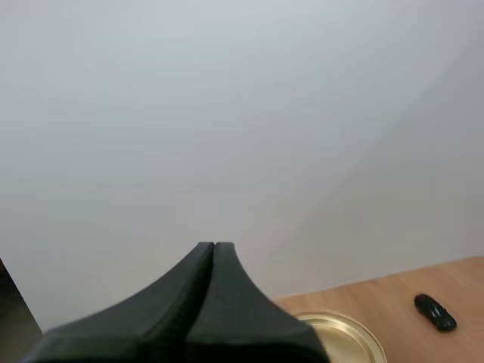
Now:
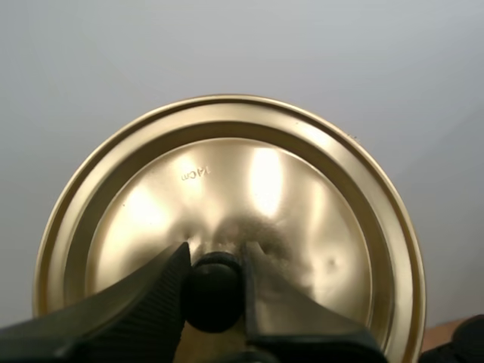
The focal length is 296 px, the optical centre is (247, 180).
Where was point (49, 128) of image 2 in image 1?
[122, 58]
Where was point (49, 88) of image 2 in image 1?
[119, 24]
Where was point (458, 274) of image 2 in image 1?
out of view
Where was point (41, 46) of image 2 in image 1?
out of view
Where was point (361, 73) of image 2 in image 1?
out of view
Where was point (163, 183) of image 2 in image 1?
out of view
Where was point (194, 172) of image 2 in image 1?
out of view
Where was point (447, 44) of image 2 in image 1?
out of view
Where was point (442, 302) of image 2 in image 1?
out of view
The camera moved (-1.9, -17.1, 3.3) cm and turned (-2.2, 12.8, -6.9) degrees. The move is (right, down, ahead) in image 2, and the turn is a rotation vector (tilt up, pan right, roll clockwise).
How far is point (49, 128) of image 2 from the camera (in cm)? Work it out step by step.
Same point in image 1: (122, 58)
Lens distortion: small
Without the rotation = (122, 58) rotated by (2.2, -12.8, 6.9) degrees = (51, 7)
Shift in y = 7 - 128 = -121 px
Pixels from centre = 7 - 180 = -173 px
Depth = (focal length · move down - pixels from centre · move ahead) / shift = (296 · (-17.1) - (-173) · 3.3) / (-121) = (-5061.6 - (-570.9)) / (-121) = -4490.7 / (-121) = 37.1 cm
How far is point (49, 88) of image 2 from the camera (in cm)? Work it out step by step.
Same point in image 1: (119, 24)
Lens distortion: small
Without the rotation = (119, 24) rotated by (2.2, -12.8, 6.9) degrees = (51, -33)
Shift in y = -33 - 88 = -121 px
Pixels from centre = -33 - 180 = -213 px
Depth = (focal length · move down - pixels from centre · move ahead) / shift = (296 · (-17.1) - (-213) · 3.3) / (-121) = (-5061.6 - (-702.9)) / (-121) = -4358.7 / (-121) = 36.0 cm
